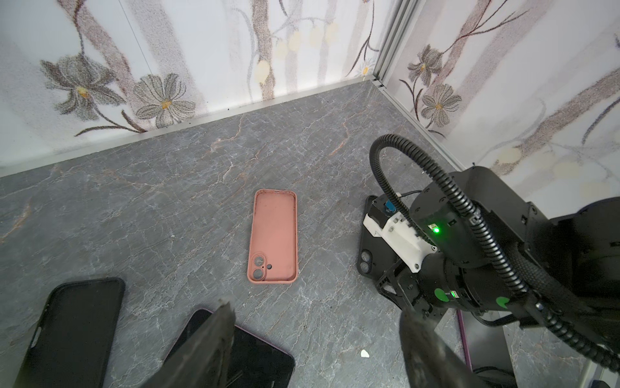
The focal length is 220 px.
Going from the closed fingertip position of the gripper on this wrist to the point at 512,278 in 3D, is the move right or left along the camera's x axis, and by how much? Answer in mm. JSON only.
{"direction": "right", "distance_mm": 141}

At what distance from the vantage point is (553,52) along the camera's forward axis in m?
0.399

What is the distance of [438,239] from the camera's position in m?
0.182

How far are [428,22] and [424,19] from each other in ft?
0.048

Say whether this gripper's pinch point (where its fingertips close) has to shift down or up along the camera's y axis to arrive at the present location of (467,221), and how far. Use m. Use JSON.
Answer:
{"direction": "up", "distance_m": 0.031}

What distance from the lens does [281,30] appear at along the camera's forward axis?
0.450 m

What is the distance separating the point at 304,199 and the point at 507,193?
0.961 ft

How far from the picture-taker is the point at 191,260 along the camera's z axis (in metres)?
0.318

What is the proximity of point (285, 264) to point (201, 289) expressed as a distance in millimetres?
120

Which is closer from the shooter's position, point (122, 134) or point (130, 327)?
point (130, 327)

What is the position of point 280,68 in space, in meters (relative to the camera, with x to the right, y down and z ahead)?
(-0.087, -0.271, 0.509)

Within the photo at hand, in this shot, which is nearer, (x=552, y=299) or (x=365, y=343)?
(x=552, y=299)

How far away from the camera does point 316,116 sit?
521mm

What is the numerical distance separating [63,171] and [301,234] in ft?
1.277

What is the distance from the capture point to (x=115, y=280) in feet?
0.931

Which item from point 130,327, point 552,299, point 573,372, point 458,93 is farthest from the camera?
point 458,93

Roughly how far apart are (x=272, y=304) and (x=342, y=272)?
11.8cm

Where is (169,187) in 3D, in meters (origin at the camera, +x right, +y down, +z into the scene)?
(-0.249, -0.007, 0.365)

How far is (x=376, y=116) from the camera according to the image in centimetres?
56.7

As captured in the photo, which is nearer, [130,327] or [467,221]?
[467,221]

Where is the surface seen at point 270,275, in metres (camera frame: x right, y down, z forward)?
(-0.070, 0.118, 0.326)

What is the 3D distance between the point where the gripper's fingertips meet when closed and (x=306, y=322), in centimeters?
24.7

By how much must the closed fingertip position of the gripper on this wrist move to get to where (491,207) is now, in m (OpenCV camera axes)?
(0.125, -0.040, 0.060)

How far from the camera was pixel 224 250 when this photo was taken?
33.3cm

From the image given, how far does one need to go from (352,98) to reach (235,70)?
0.972 feet

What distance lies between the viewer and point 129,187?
35.2 centimetres

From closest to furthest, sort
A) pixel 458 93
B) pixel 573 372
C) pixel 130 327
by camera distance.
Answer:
pixel 130 327
pixel 573 372
pixel 458 93
